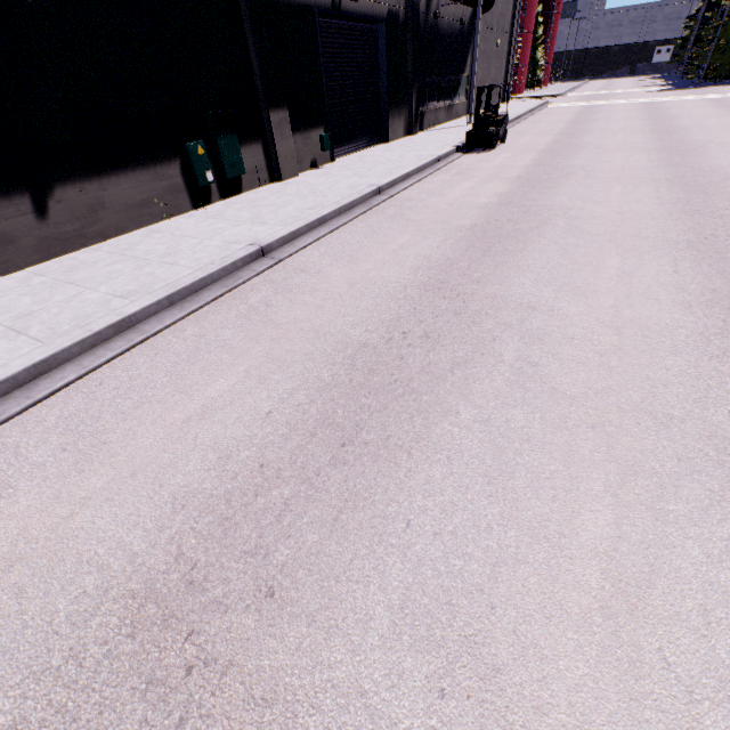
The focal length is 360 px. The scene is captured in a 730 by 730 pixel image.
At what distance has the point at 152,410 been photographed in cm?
394

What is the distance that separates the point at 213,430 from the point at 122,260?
544 cm

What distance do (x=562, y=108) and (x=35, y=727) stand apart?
125ft

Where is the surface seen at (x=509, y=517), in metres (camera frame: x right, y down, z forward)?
(1.06, 1.12, 2.68)

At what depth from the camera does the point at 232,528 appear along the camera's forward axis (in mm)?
2781

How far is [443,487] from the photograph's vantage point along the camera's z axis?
2.92 metres

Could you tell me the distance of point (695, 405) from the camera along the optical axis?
11.1 feet

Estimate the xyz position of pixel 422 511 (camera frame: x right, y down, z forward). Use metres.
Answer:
(0.44, 1.11, 2.77)

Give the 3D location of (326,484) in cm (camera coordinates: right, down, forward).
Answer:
(-32, 99, 303)

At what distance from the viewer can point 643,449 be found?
3.05 m

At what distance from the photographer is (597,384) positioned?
3.72 metres

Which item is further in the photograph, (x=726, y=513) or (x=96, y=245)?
(x=96, y=245)

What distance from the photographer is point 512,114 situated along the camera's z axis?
24.9 m

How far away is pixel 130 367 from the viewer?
4.61m

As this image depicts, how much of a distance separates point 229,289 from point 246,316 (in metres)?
1.05

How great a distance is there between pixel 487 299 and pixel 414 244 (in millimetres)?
2599

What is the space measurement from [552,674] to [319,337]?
3.88 metres

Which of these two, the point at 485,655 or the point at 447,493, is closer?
the point at 485,655

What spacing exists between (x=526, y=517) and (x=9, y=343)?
251 inches

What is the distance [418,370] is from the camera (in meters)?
4.13

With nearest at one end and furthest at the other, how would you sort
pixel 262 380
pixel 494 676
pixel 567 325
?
pixel 494 676
pixel 262 380
pixel 567 325

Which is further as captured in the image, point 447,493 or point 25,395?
point 25,395

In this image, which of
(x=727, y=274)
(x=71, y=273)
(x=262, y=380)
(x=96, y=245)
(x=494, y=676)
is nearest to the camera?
(x=494, y=676)
